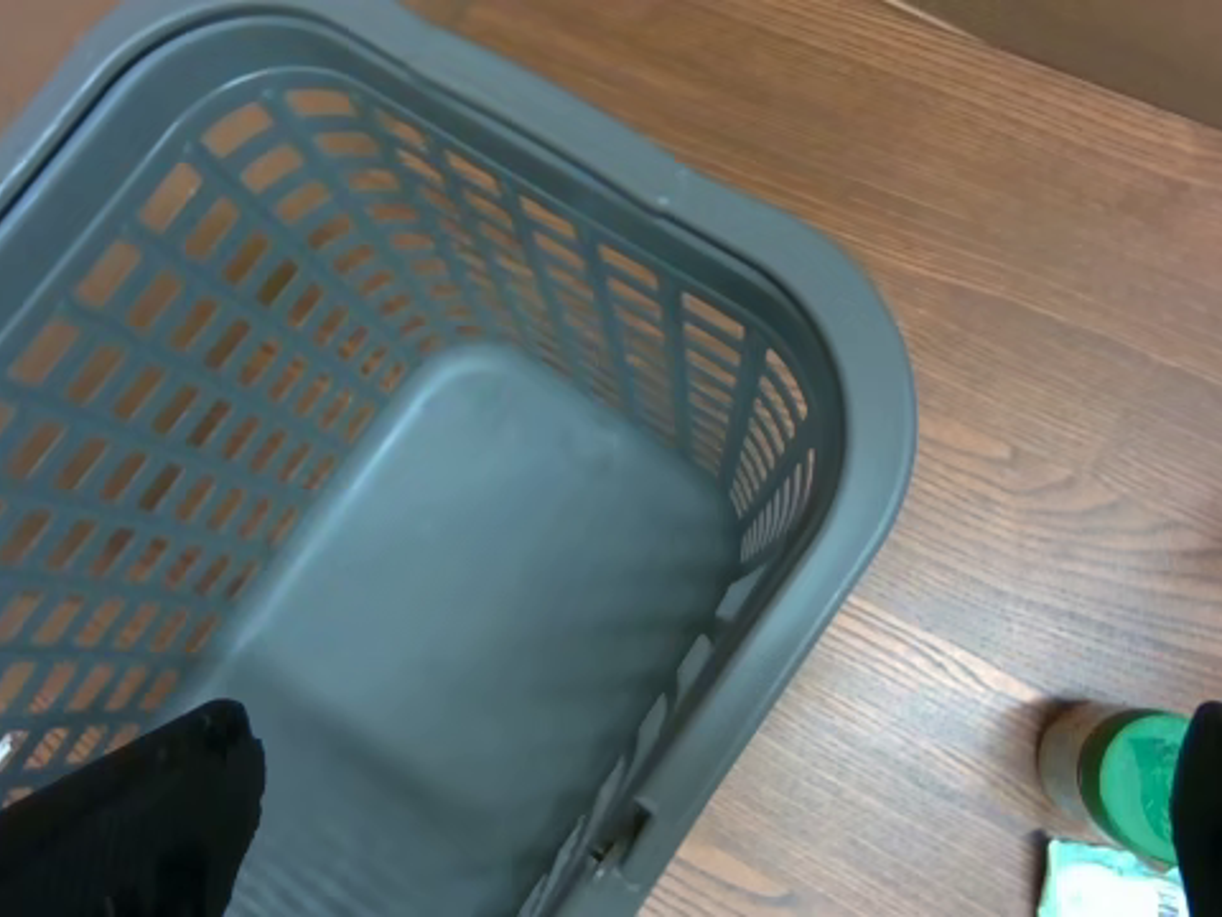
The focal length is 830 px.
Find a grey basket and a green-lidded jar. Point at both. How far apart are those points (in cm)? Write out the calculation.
Grey basket: pixel (388, 419), depth ≈ 50.4 cm
Green-lidded jar: pixel (1108, 752), depth ≈ 37.7 cm
Difference across the image ≈ 40.6 cm
Depth difference = 50.4 - 37.7 = 12.7 cm
Distance = √(difference across the image² + depth difference²) = √(40.6² + 12.7²) = 42.5 cm
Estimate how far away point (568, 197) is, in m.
0.271
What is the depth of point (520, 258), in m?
0.353
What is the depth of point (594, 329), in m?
0.380
